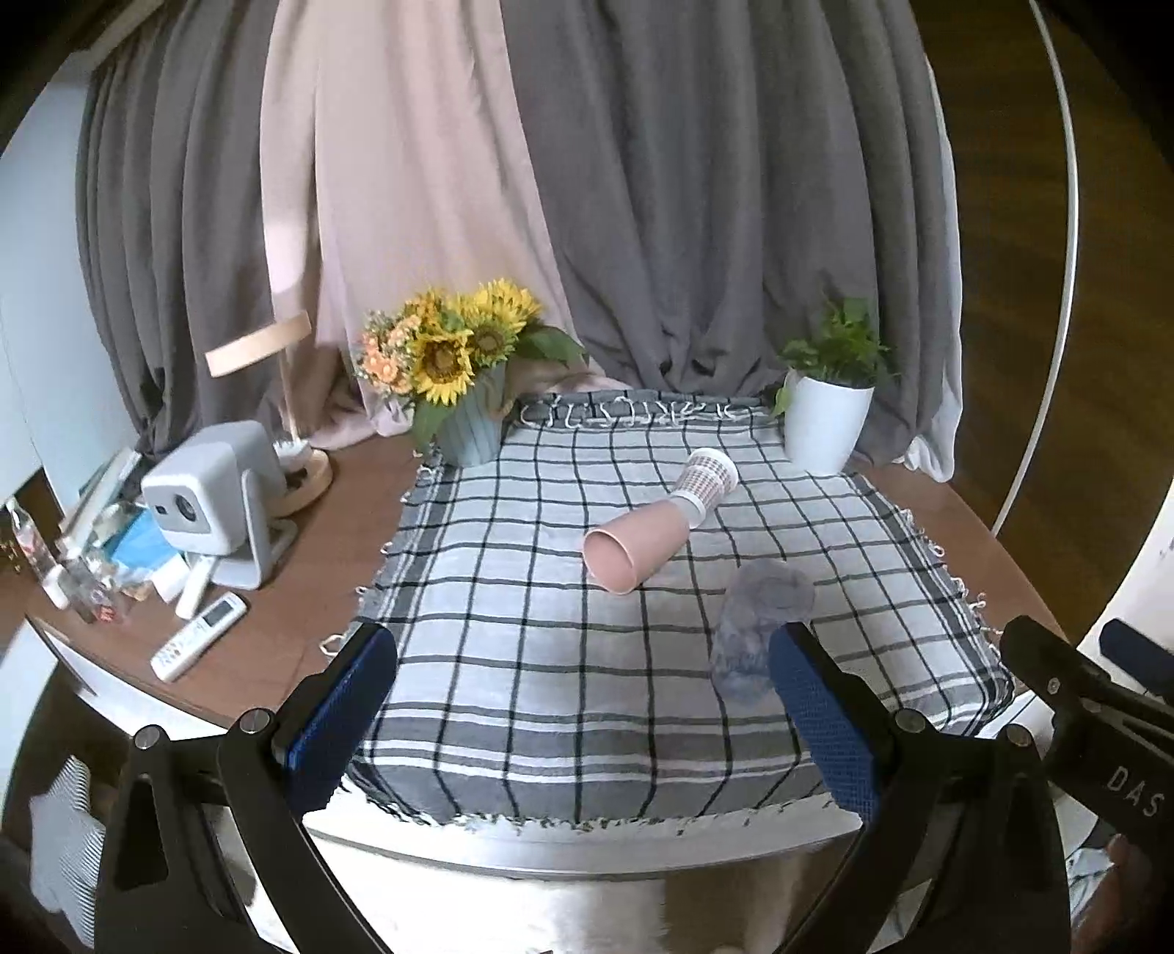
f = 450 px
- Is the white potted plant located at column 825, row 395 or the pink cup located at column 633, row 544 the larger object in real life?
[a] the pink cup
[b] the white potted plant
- [b] the white potted plant
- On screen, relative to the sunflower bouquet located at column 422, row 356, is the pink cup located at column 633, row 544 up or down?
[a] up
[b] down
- [b] down
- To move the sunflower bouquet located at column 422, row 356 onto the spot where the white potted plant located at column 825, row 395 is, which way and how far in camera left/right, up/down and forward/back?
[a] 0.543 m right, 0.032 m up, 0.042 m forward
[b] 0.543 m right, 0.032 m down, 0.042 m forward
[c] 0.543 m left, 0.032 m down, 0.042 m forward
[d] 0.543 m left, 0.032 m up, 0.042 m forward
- [b] 0.543 m right, 0.032 m down, 0.042 m forward
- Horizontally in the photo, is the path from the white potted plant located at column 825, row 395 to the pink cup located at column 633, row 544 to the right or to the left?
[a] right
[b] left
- [b] left
